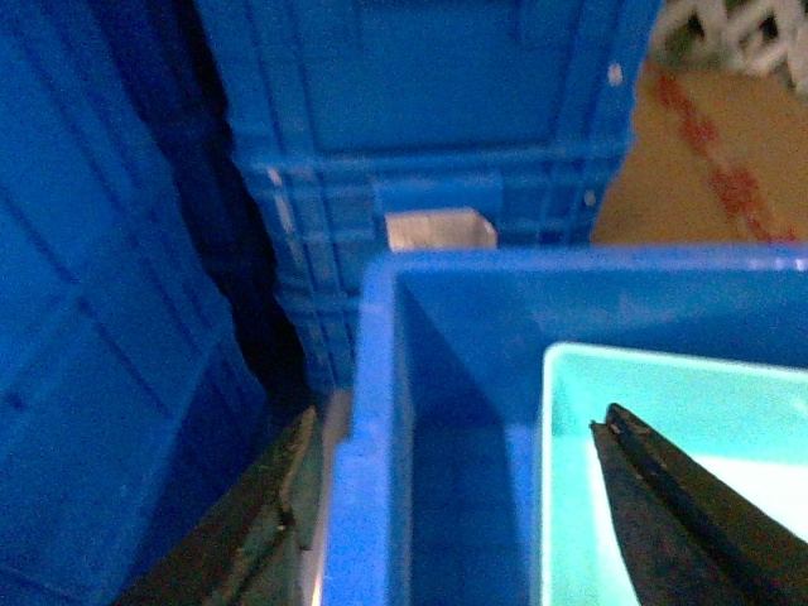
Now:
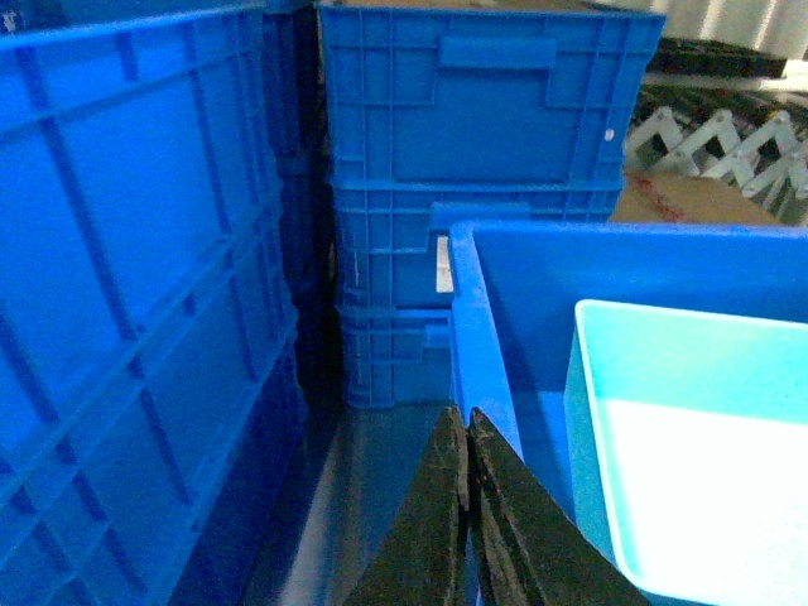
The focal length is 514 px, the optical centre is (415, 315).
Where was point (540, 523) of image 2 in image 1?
on the gripper
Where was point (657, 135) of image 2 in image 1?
[693, 15]
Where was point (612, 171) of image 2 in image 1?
[619, 122]
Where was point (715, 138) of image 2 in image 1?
[770, 17]
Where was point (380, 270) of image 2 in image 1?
[320, 259]
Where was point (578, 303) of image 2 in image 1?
[549, 349]
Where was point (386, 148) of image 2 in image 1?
[301, 112]
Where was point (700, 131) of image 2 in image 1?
[750, 9]
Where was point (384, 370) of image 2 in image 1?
[343, 354]
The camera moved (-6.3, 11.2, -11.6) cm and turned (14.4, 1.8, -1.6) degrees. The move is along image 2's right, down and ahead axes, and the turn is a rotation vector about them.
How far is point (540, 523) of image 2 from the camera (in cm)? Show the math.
Same point in image 1: it moves with the camera, so can't triangulate
Estimated depth: about 7.1 cm
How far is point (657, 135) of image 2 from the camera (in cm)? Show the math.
Same point in image 1: (693, 15)
Lens distortion: small
With the camera's turn undone = (693, 15) rotated by (-14.4, -1.8, 1.6) degrees = (652, 178)
Shift in y = 178 - 135 = 43 px
Pixels from centre = 178 - 315 = -137 px
Depth = (focal length * move down - pixels from centre * move ahead) / shift = (514 * 11.2 - (-137) * (-11.6)) / 43 = (5756.8 - 1589.2) / 43 = 4167.6 / 43 = 96.9 cm
